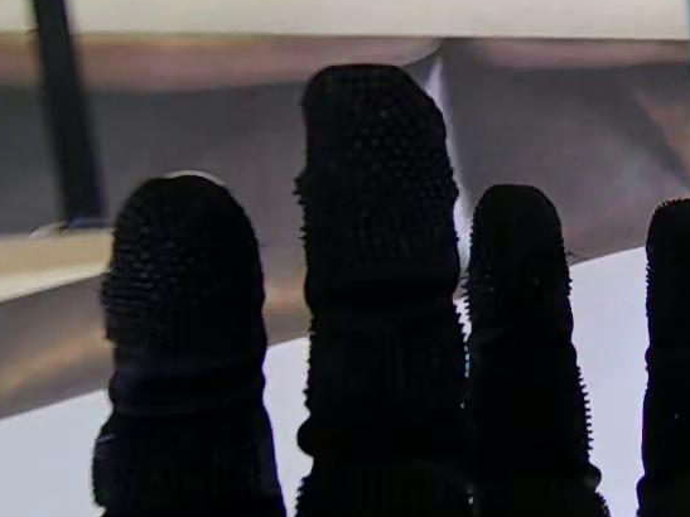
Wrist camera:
Need the closer of pixel (270, 203) and pixel (656, 86) to the camera. Reply in plain English. -> Pixel (270, 203) is in front.
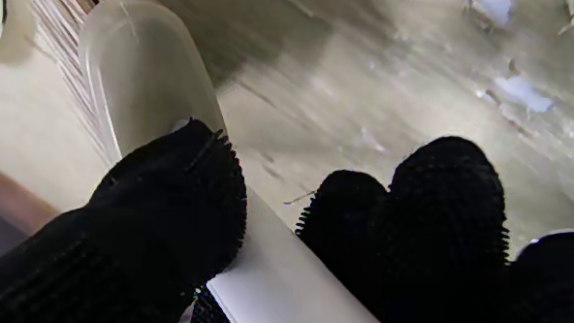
Need the closer of pixel (178, 102) and pixel (265, 273) to the camera. Reply in plain English. -> Pixel (265, 273) is in front.
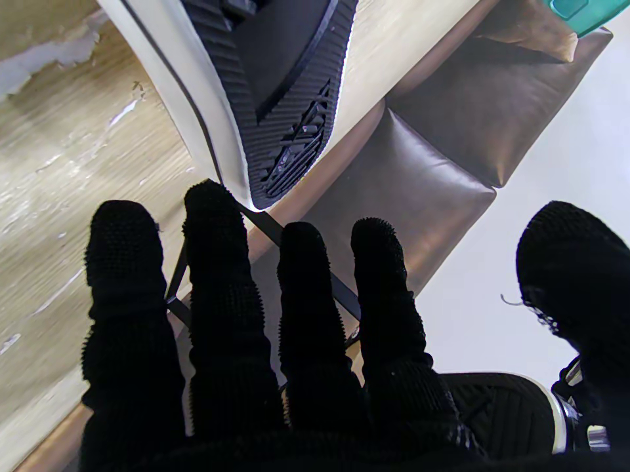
Need the closer of pixel (5, 358) and pixel (42, 72) to the camera. Reply in plain English. -> Pixel (42, 72) is in front.
